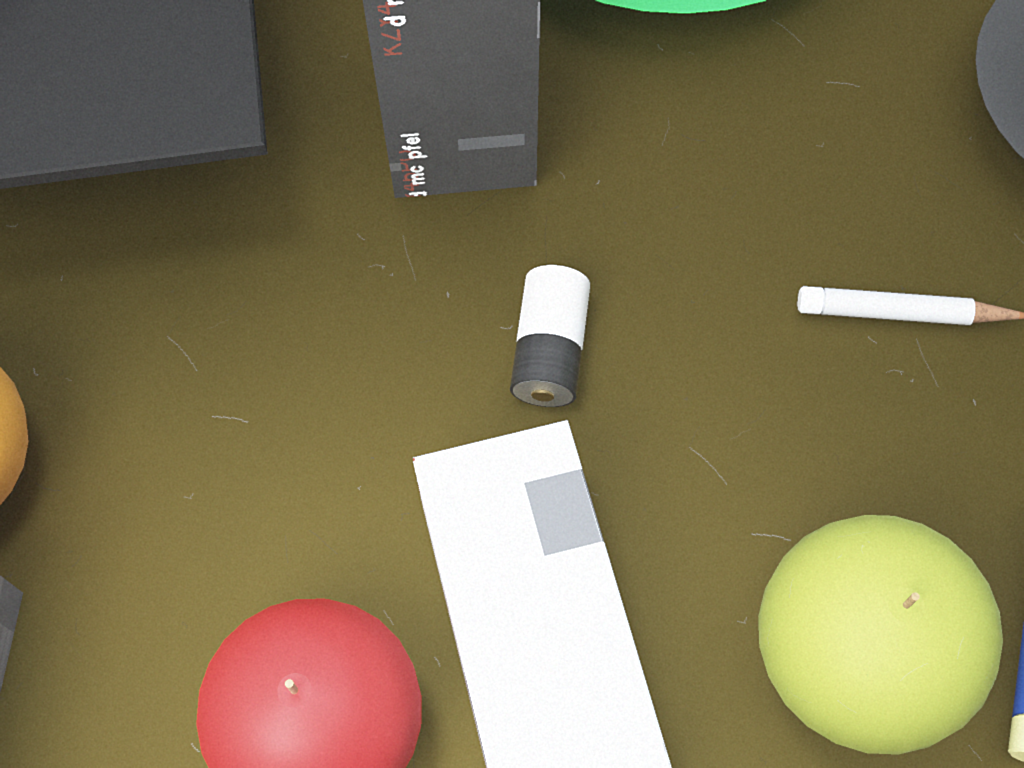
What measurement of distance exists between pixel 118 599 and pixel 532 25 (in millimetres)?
259

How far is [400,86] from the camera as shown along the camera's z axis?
0.488 meters

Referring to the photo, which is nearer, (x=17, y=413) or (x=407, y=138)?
(x=17, y=413)

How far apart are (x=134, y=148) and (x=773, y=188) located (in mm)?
262

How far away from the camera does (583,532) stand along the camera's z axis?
44.2 centimetres

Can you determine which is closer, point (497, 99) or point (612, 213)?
point (497, 99)

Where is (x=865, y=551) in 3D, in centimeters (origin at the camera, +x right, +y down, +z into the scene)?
(11.4, 5.4, 42.2)

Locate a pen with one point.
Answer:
(900,306)

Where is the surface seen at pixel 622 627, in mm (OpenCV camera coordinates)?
(36, 80, 429)

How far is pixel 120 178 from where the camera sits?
0.563m

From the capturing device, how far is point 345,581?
48.9cm

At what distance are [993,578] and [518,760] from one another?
199 millimetres

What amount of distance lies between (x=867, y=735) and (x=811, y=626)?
0.128ft

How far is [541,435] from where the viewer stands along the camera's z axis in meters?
0.457

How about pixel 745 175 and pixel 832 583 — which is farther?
pixel 745 175

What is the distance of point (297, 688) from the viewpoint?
0.403 meters

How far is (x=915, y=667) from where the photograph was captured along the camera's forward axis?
0.405 m

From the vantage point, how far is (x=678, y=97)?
1.897ft
